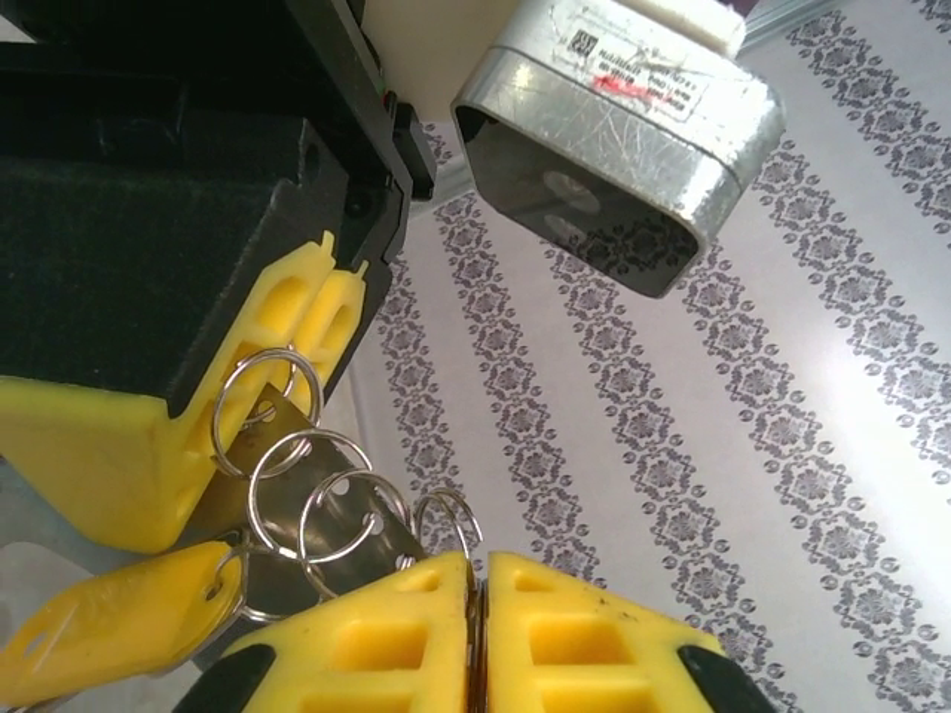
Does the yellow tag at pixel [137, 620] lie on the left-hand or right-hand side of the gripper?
Left.
